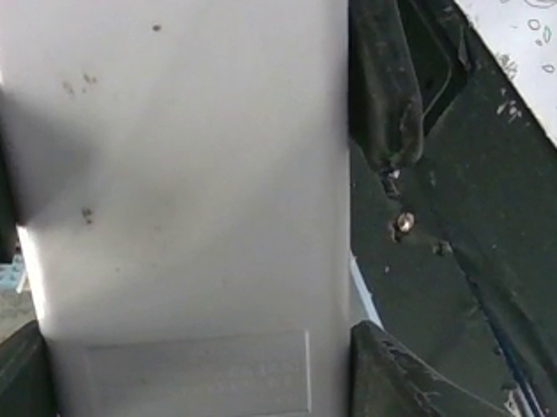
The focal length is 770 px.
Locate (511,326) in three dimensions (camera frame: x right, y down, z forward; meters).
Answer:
(0.092, 0.047, 0.312)

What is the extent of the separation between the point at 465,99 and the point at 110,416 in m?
0.260

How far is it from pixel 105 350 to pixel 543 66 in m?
0.245

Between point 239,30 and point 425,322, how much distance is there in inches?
10.50

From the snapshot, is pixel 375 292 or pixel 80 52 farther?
pixel 375 292

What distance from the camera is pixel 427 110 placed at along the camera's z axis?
0.359m

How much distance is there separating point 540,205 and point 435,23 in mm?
110

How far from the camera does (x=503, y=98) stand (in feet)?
1.088

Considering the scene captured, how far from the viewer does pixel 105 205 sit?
114mm

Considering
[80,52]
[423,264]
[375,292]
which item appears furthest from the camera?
[375,292]

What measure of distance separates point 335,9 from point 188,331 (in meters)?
0.055

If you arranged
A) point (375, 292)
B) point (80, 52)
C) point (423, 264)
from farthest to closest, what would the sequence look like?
point (375, 292) > point (423, 264) > point (80, 52)

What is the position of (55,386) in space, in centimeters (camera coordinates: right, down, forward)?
(-3.8, 3.1, 12.7)

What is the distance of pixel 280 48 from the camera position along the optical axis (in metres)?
0.109

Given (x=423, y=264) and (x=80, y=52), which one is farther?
(x=423, y=264)

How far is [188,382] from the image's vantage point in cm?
12.7

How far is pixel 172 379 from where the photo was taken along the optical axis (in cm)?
12.7

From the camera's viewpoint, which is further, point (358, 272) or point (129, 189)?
point (358, 272)

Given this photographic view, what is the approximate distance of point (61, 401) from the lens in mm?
128

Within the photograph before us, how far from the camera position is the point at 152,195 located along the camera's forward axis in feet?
0.375

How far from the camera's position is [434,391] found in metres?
0.104

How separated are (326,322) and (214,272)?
20mm

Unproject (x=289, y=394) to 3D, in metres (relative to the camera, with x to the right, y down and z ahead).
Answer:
(0.002, 0.032, 0.129)
